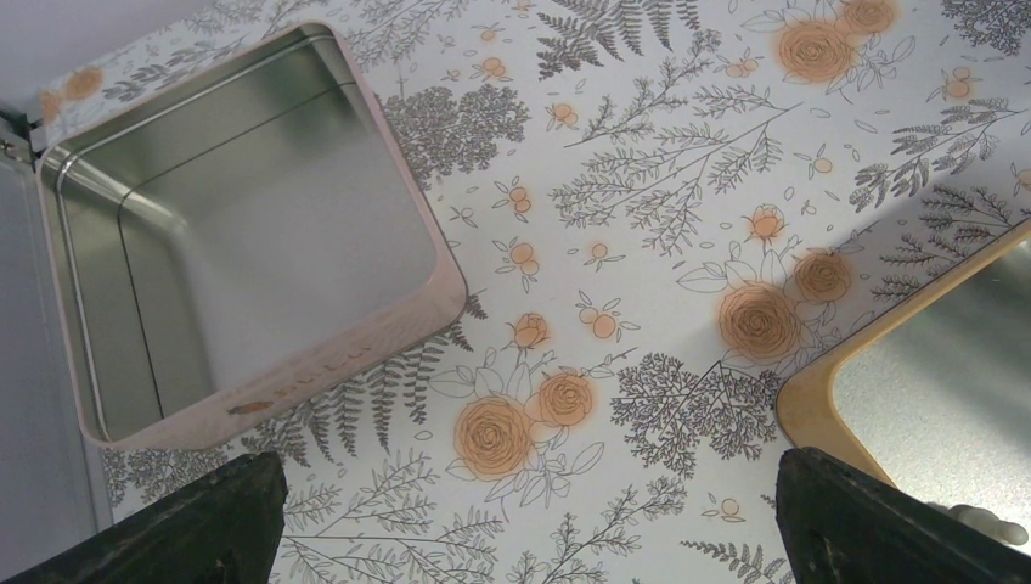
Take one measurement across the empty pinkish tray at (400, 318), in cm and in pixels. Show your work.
Physical size ≈ 19.4 cm
Opposite edges: (147, 98), (297, 403)
Size in the image = sqrt((297 - 147)^2 + (403 - 98)^2) = 340 px
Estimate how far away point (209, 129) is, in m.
0.324
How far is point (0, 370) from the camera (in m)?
0.317
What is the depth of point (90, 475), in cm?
30.5
